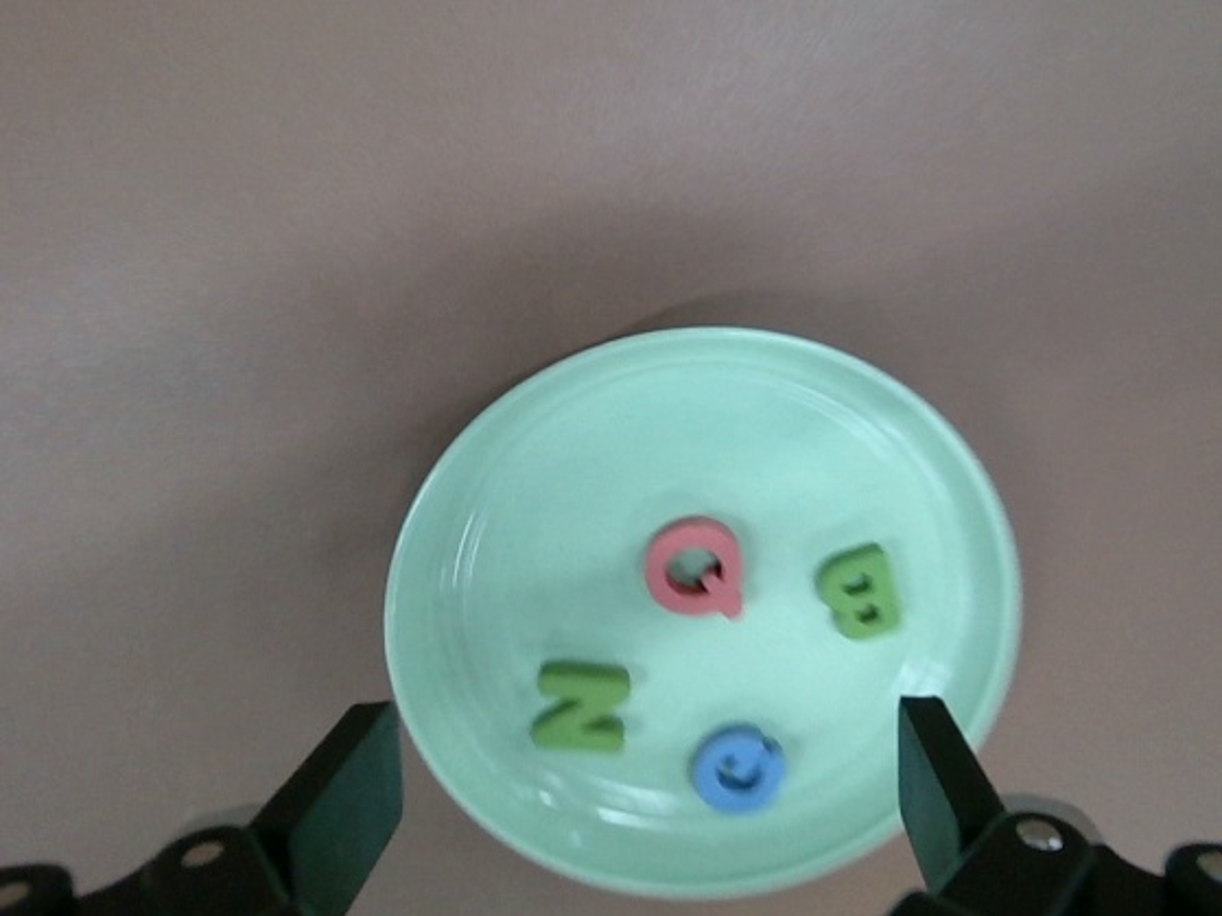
The estimated width of the blue letter is 1.3 in.
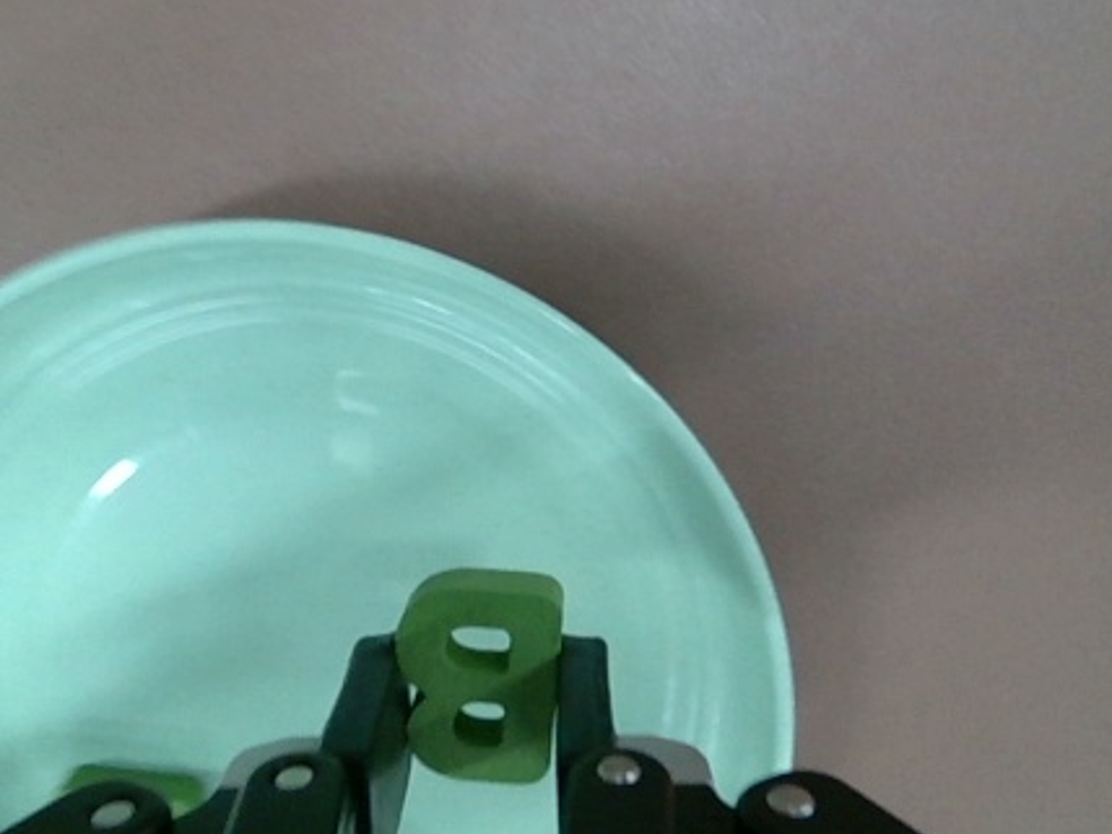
The estimated width of the green letter is 0.9 in.
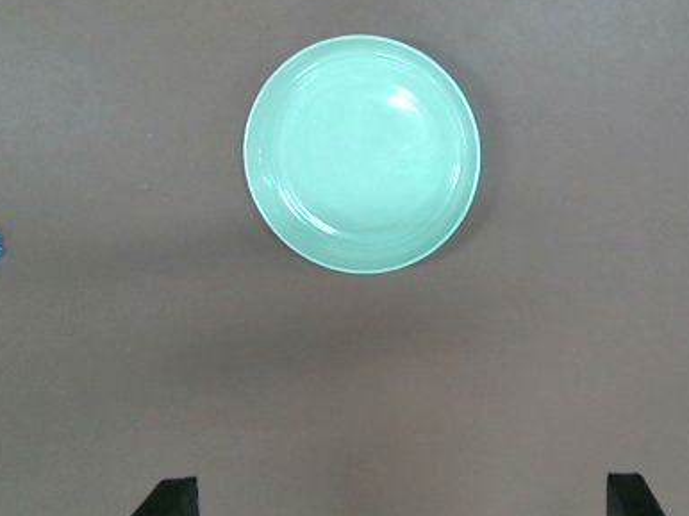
The estimated width of the green plate is 7.8 in.
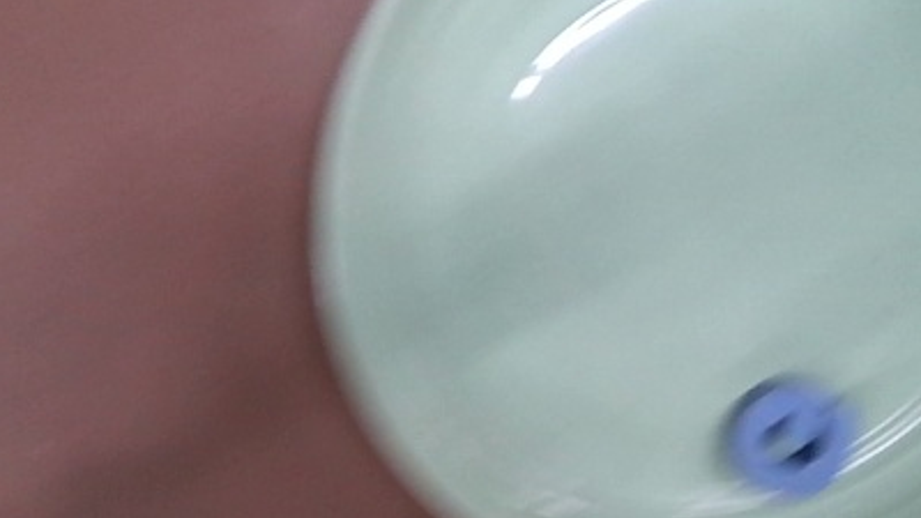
The estimated width of the blue round letter is 1.3 in.
